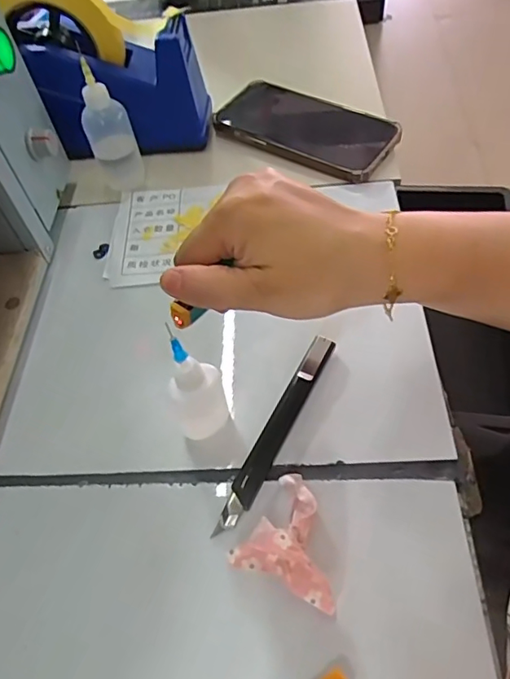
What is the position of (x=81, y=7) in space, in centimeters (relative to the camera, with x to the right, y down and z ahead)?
(-13.8, -26.4, 42.4)

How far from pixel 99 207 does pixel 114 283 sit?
0.09 m

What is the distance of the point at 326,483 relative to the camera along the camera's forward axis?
12.19 inches

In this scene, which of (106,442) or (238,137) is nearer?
(106,442)

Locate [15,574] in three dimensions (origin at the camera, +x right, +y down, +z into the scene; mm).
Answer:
(-133, 131, 297)

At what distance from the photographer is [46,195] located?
43.8 cm

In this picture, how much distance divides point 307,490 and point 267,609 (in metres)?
0.07

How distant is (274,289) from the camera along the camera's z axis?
238 millimetres

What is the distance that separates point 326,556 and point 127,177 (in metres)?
0.36

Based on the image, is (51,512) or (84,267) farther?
(84,267)

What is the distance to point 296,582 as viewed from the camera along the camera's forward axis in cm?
26.9

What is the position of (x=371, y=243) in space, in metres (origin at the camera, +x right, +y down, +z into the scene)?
(0.054, -0.045, 0.248)

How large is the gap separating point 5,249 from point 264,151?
0.24 m

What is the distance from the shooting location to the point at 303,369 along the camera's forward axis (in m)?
0.35

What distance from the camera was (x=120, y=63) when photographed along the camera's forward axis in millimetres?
460

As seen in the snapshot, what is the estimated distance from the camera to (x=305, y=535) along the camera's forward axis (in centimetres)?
28.6

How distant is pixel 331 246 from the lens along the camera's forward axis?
24.1cm

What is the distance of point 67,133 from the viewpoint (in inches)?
18.55

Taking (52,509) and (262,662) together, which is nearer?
(262,662)

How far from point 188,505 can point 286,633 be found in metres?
0.09

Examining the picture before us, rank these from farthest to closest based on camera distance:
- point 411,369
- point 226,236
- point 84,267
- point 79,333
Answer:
1. point 84,267
2. point 79,333
3. point 411,369
4. point 226,236

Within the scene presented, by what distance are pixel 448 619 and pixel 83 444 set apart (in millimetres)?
231

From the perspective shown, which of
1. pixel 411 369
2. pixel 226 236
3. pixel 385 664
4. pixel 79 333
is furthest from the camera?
pixel 79 333
